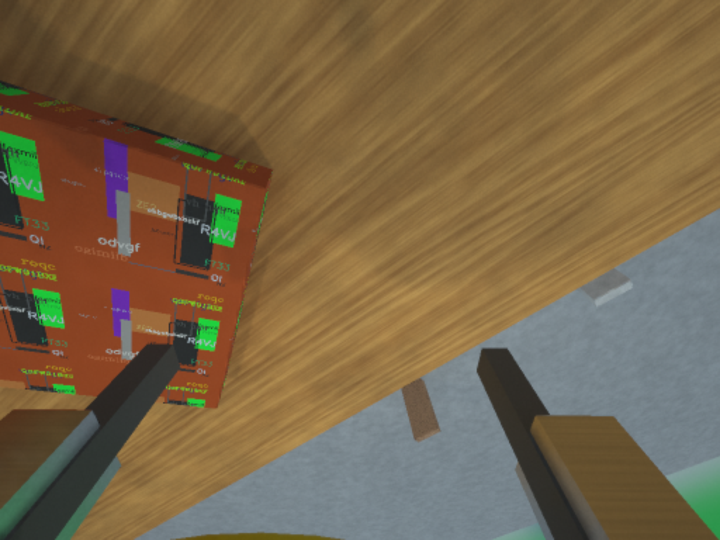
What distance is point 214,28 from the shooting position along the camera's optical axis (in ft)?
0.412

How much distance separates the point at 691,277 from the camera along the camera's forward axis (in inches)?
57.23

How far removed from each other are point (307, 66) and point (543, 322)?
5.561ft

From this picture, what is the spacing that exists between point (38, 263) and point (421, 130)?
19.3 centimetres

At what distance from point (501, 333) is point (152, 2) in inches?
65.35

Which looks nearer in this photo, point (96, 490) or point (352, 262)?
point (96, 490)

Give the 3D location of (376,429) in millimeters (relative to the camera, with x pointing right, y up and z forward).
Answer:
(99, -979, 1882)

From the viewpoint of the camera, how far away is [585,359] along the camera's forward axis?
172.4cm

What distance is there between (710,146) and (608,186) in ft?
0.195

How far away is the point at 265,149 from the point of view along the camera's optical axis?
0.503 ft

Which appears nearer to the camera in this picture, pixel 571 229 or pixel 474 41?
pixel 474 41

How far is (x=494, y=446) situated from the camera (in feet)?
7.180

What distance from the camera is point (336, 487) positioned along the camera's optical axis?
2262 mm

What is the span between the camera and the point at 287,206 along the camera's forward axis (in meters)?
0.171

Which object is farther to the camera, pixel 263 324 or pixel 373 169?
pixel 263 324

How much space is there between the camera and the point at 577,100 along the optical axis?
157 millimetres

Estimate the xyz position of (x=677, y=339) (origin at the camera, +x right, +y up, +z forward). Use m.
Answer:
(1.778, -0.390, 1.719)
